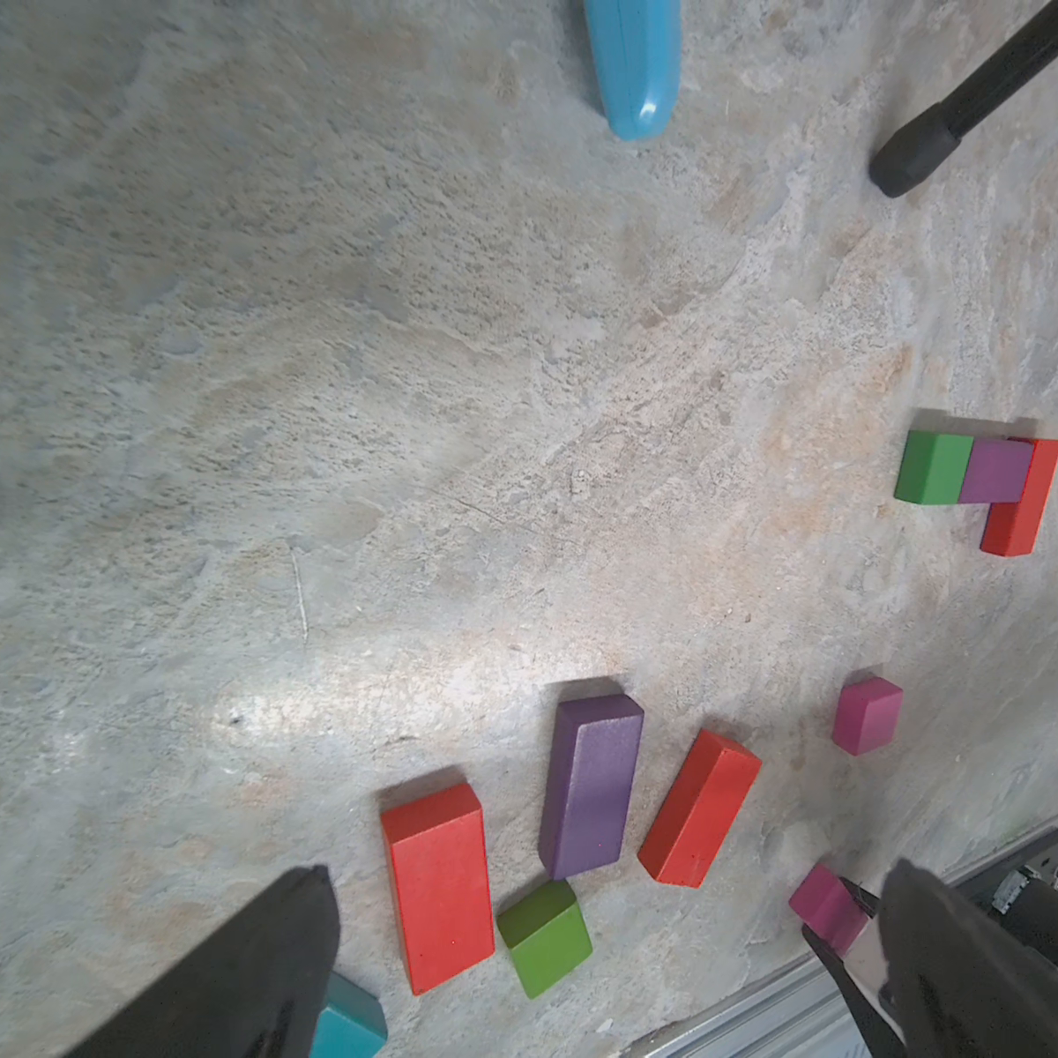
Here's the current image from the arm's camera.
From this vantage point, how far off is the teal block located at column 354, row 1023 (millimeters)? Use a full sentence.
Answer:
The teal block located at column 354, row 1023 is at a depth of 183 mm.
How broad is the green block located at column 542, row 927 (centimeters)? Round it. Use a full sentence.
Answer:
The estimated width of the green block located at column 542, row 927 is 3 cm.
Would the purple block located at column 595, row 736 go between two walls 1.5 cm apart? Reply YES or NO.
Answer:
NO
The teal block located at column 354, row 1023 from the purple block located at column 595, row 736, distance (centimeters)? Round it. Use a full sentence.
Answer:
The purple block located at column 595, row 736 lies at a distance from the teal block located at column 354, row 1023 of about 11 cm.
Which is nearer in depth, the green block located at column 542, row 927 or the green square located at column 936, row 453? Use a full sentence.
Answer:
In the comparison between the green block located at column 542, row 927 and the green square located at column 936, row 453, the closer to the camera is the green block.
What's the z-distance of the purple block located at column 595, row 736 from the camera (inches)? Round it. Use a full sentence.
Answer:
Measured from the camera, the purple block located at column 595, row 736 is 8 in away.
